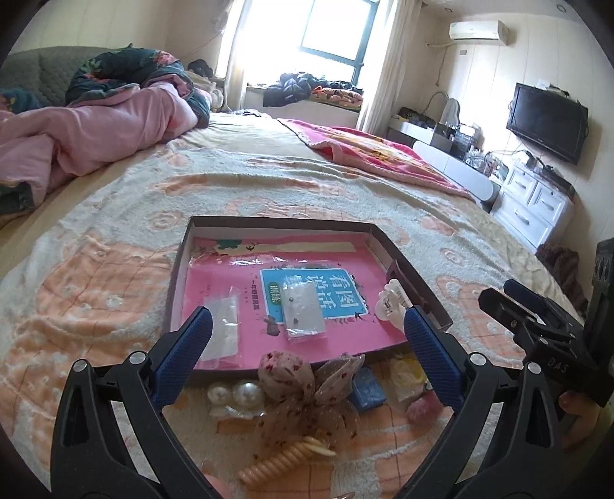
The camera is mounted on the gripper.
Query: distance from camera to point 427,271, in cm? Reply in plain English.
Result: About 38.2 centimeters.
Query: distance from camera to point 110,159, in cm? Reply in plain English.
Result: About 47.0 centimeters.
Query: distance from camera to point 438,73, in cm? Reply in plain English.
Result: About 208.9 centimeters.
Query: distance from camera to point 450,384, in cm? Reply in plain English.
Result: About 6.0 centimeters.
Query: distance from camera to point 129,142, in cm? Reply in plain English.
Result: About 50.4 centimeters.
